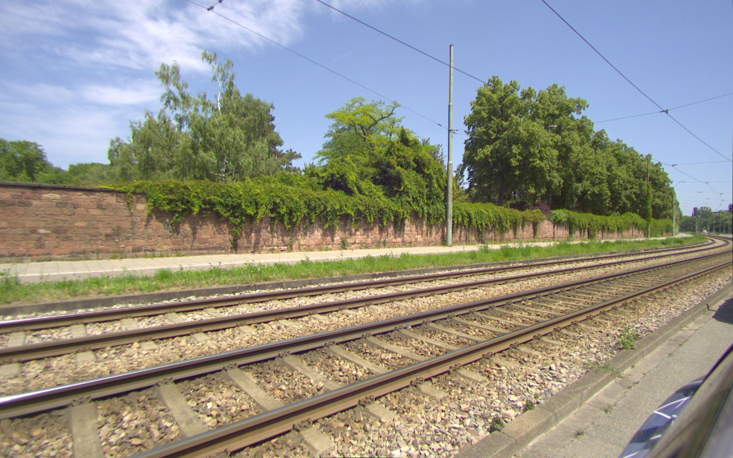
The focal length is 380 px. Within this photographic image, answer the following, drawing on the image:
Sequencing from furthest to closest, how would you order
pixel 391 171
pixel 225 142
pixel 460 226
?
pixel 225 142 → pixel 460 226 → pixel 391 171

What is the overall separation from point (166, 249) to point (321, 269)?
19.7ft

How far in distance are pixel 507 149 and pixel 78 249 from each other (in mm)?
33570

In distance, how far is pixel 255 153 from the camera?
28.5 meters

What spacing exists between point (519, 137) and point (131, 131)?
122ft

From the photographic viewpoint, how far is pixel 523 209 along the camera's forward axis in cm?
3605

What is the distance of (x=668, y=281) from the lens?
11.6 m

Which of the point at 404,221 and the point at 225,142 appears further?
the point at 225,142

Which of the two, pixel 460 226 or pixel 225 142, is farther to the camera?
pixel 225 142

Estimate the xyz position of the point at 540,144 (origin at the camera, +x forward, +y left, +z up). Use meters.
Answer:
(33.07, -15.64, 6.75)

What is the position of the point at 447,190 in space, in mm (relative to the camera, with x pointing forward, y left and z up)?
(22804, -5148, 1959)

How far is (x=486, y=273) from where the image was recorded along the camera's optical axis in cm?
1254

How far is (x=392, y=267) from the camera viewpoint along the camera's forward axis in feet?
36.8

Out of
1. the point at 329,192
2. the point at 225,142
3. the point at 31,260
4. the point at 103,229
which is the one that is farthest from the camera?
the point at 225,142

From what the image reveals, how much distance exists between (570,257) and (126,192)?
19.1 metres

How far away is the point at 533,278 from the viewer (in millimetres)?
11366

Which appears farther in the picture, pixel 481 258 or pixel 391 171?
pixel 391 171

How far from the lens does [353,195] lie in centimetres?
1815

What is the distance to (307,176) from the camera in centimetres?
1838

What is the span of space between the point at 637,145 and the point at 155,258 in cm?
8160

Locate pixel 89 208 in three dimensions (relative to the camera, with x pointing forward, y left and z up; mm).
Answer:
(11282, 8098, 467)

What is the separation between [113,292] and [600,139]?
2354 inches

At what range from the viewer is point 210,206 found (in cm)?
1336
